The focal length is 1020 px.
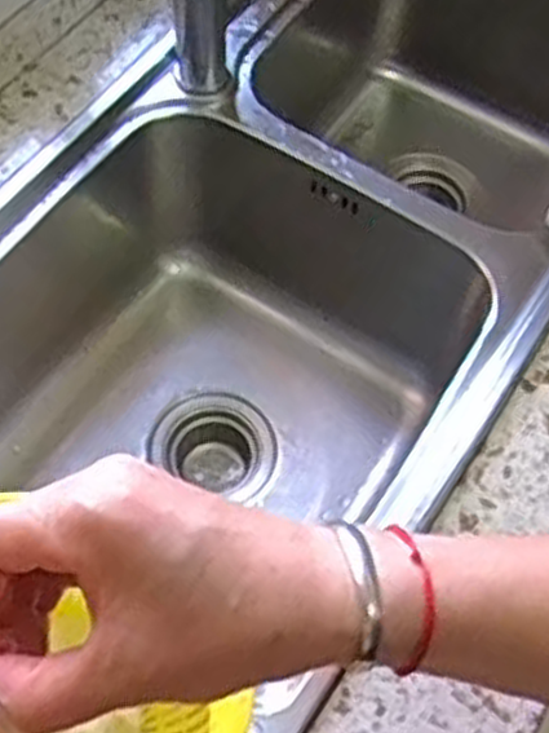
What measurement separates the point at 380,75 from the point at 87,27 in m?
0.35

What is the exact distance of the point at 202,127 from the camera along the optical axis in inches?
32.88

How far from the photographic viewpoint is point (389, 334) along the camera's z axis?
0.90 m

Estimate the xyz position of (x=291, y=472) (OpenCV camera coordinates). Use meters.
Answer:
(0.015, 0.091, 0.897)

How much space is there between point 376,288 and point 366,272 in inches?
0.71

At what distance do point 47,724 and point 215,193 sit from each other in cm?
63.7

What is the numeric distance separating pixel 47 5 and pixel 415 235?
35.9cm

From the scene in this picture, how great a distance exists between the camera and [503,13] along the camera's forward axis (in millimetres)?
1000

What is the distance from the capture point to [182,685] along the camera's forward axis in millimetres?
309

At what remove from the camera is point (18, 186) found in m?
0.78

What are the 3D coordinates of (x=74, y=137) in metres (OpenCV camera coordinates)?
(-0.162, -0.186, 0.810)

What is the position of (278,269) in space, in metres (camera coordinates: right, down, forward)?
(0.004, -0.090, 0.924)

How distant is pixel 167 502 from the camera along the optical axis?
0.32 m

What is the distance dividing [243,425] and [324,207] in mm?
217

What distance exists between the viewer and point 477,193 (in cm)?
105.9

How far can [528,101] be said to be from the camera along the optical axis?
1.05m

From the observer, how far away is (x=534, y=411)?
2.307 ft

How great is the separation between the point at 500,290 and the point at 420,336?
14.0 cm
